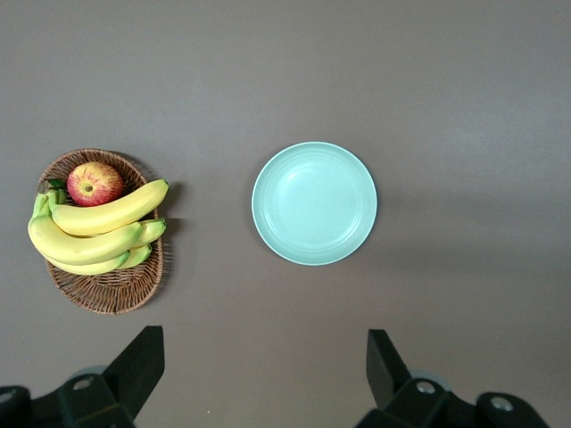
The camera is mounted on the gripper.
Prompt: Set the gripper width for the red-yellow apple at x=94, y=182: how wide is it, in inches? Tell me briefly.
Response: Measured across, the red-yellow apple at x=94, y=182 comes to 3.0 in.

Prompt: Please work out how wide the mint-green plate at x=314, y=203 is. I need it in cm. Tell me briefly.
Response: Width-wise, the mint-green plate at x=314, y=203 comes in at 20.0 cm.

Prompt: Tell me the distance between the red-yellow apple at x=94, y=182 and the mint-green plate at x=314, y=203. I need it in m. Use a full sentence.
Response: A string stretched from the red-yellow apple at x=94, y=182 to the mint-green plate at x=314, y=203 would measure 0.340 m.

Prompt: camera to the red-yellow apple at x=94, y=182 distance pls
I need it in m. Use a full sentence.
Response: Along the camera's viewing axis, the red-yellow apple at x=94, y=182 is 0.516 m out.

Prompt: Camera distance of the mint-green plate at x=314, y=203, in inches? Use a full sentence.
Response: From where the picture was taken, the mint-green plate at x=314, y=203 is about 22.4 in away.

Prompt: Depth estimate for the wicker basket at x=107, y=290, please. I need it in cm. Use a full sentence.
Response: Seen from the camera, the wicker basket at x=107, y=290 lies at a depth of 60.4 cm.

